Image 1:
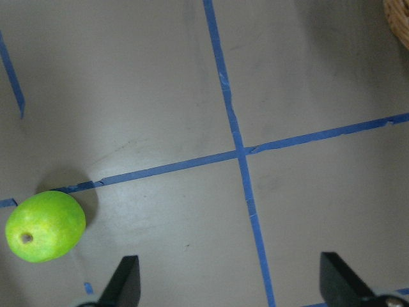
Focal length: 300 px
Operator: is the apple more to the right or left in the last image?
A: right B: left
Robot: B
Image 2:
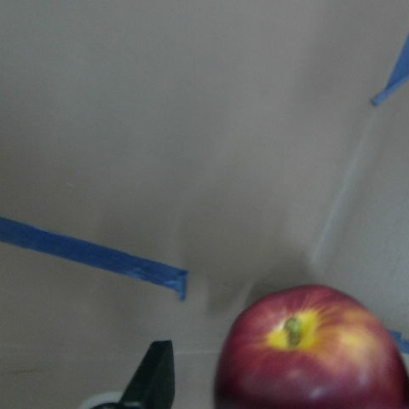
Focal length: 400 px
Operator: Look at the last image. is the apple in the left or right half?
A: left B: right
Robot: B
